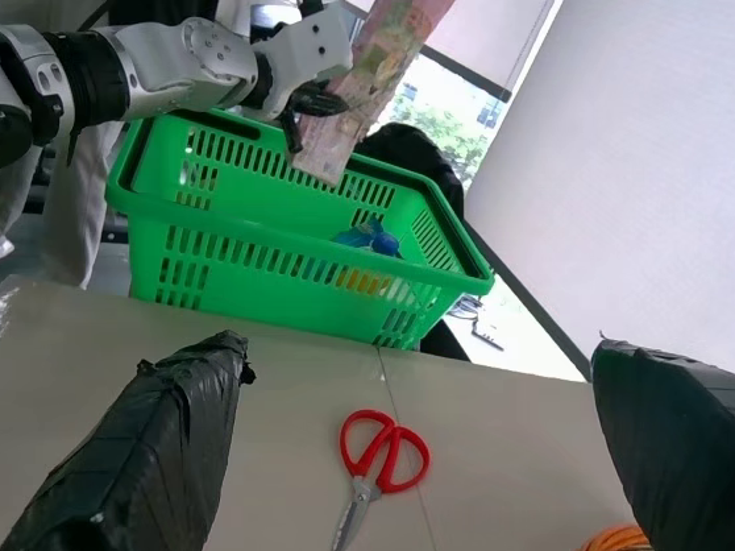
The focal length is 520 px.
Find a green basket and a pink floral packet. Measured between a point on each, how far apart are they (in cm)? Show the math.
Green basket: at (294, 255), depth ≈ 49.0 cm
Pink floral packet: at (366, 69), depth ≈ 47.3 cm
Gap across the image ≈ 18.2 cm
Depth gap = 49.0 - 47.3 = 1.7 cm
Distance = sqrt(gap across the image^2 + depth gap^2) = sqrt(18.2^2 + 1.7^2) = 18.3 cm
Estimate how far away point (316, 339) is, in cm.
56.5
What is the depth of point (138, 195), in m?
0.421
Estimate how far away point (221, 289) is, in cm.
51.5
